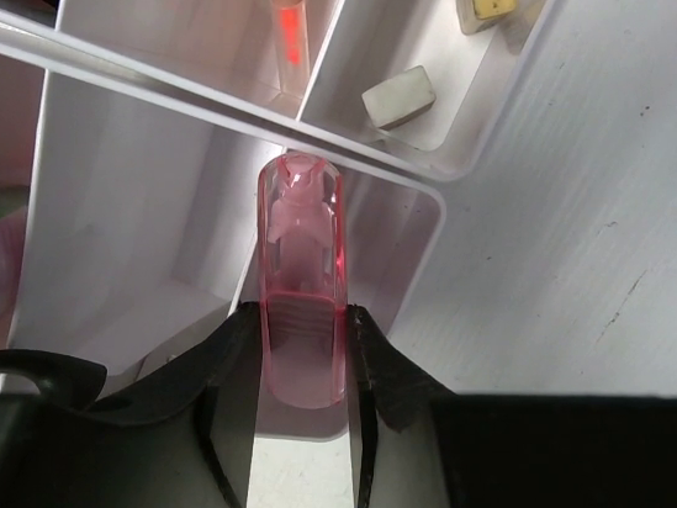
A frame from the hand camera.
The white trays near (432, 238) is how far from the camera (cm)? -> 14.5 cm
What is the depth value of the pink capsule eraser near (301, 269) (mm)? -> 128 mm
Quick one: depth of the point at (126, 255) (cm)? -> 17.0 cm
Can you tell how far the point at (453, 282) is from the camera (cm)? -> 22.2 cm
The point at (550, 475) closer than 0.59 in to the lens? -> no
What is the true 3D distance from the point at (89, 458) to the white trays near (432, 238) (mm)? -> 115 mm
